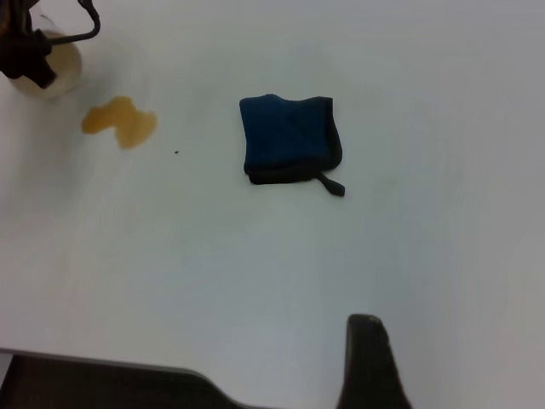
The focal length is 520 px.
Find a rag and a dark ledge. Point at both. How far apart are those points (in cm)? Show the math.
Rag: at (288, 138), depth: about 58.4 cm
Dark ledge: at (102, 388), depth: about 46.7 cm
Difference across the image: about 29.5 cm
Depth difference = 58.4 - 46.7 = 11.7 cm
Straight-line distance = sqrt(difference across the image^2 + depth difference^2) = sqrt(29.5^2 + 11.7^2) = 31.7 cm
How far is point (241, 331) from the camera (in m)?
0.481
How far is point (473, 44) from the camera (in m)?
0.665
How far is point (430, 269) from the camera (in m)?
0.503
